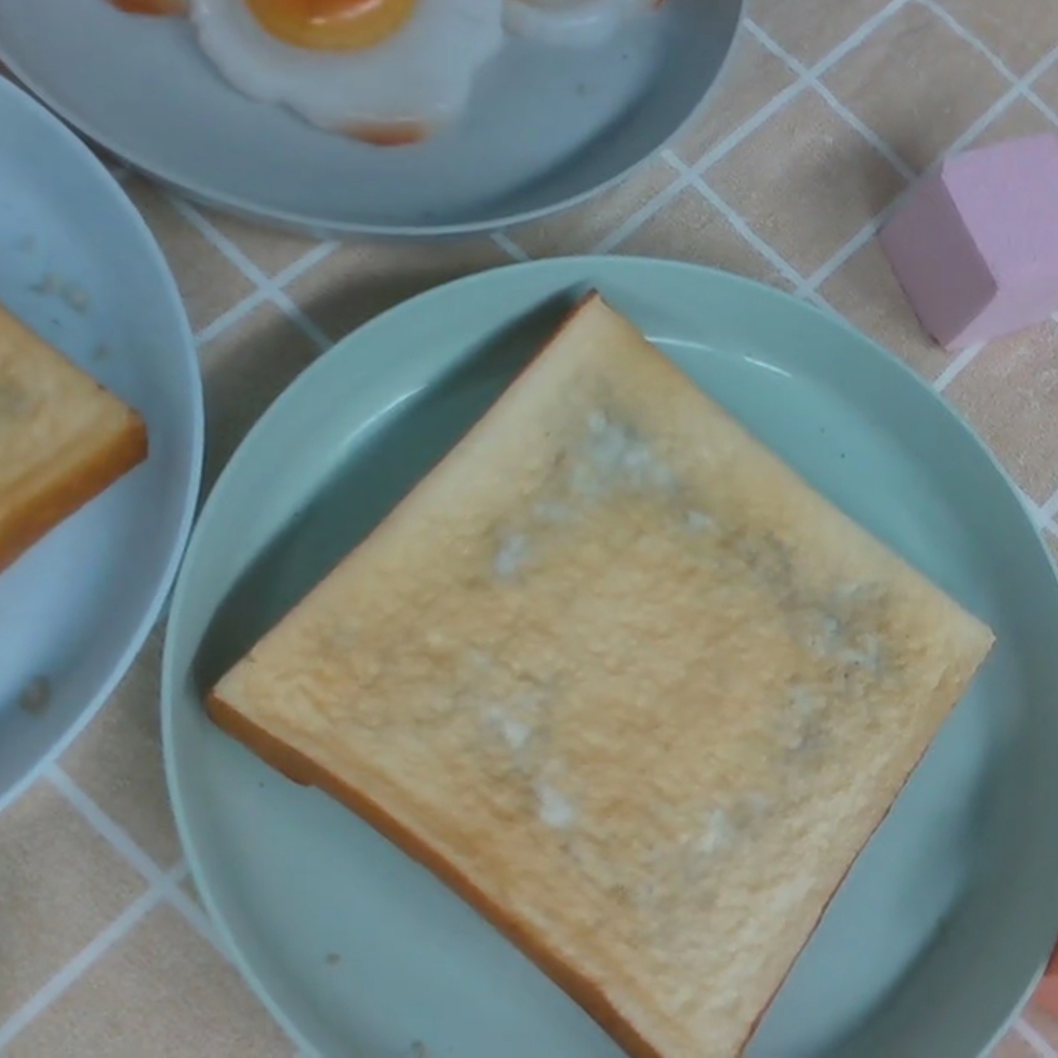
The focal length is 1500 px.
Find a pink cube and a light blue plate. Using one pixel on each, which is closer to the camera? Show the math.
Pink cube: at (994, 238), depth ≈ 34.2 cm
Light blue plate: at (381, 969), depth ≈ 27.5 cm
Compare the depths: 27.5 < 34.2
Closer: light blue plate
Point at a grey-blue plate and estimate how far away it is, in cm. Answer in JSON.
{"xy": [580, 108], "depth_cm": 36.2}
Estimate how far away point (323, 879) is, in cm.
27.8
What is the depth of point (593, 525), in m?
0.30
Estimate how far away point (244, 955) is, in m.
0.25
